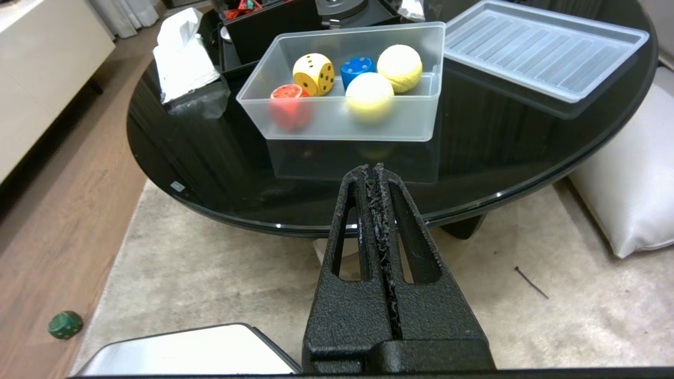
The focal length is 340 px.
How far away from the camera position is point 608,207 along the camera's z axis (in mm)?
688

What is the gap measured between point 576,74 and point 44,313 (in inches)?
49.54

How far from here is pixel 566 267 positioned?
700mm

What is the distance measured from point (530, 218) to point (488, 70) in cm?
43.9

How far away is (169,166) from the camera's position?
0.51 meters

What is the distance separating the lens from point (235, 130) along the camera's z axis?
1.742 ft

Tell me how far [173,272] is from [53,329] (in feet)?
0.91

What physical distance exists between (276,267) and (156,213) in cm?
46.4

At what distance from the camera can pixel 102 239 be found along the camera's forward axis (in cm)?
102.1

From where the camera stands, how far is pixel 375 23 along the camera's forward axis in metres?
0.62

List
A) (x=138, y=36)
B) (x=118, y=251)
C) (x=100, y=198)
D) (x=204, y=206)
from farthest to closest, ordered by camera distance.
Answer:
1. (x=138, y=36)
2. (x=100, y=198)
3. (x=118, y=251)
4. (x=204, y=206)

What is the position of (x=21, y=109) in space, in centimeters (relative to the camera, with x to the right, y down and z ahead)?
(-110.9, -28.3, 122.0)

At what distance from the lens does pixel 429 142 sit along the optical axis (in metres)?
0.43

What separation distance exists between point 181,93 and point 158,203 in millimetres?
573

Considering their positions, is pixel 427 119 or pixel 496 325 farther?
pixel 496 325

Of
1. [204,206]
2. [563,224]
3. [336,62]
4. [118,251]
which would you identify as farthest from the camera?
[118,251]

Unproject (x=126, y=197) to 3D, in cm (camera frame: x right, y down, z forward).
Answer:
(-68.4, 2.8, 112.6)

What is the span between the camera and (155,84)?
67.9cm

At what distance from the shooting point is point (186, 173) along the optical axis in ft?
1.60

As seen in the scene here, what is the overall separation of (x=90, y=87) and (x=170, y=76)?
1412mm

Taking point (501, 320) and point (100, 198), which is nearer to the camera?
point (501, 320)

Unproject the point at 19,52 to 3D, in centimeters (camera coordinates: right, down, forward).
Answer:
(-113.0, -49.0, 123.8)

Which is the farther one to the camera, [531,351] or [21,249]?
[21,249]
